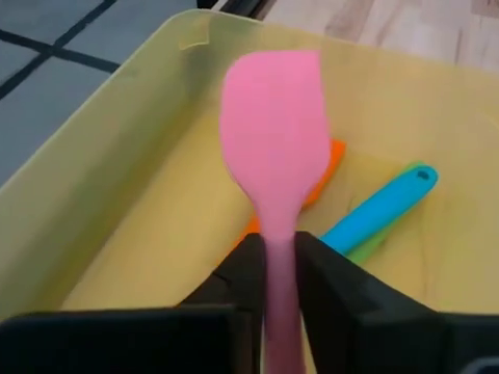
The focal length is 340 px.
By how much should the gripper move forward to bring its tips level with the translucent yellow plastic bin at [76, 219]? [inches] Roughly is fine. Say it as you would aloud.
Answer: Two inches.
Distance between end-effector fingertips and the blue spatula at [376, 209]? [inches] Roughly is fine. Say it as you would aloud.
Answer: Three inches.
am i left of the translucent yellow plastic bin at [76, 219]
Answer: No.
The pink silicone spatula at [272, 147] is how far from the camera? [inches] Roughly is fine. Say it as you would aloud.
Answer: Four inches.
